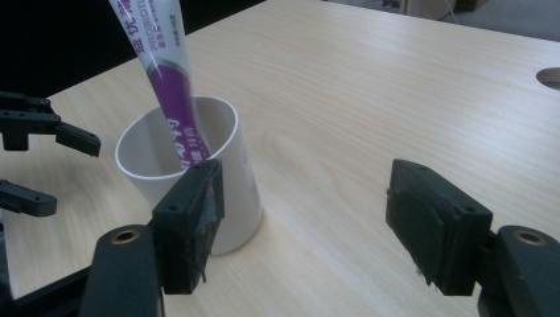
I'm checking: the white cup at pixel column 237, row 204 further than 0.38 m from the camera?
No.
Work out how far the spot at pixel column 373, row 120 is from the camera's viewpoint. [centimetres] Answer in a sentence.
From the lens, the spot at pixel column 373, row 120 is about 30.3 cm away.
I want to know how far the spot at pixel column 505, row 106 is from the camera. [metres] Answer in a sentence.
The range from the camera to the spot at pixel column 505, row 106 is 0.289 m.
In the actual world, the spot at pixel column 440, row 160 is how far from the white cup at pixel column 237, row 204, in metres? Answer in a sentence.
Between the spot at pixel column 440, row 160 and the white cup at pixel column 237, row 204, the distance is 0.183 m.
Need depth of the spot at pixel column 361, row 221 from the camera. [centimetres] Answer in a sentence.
The spot at pixel column 361, row 221 sits 22.3 cm from the camera.
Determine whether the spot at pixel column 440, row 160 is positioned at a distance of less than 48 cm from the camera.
Yes.
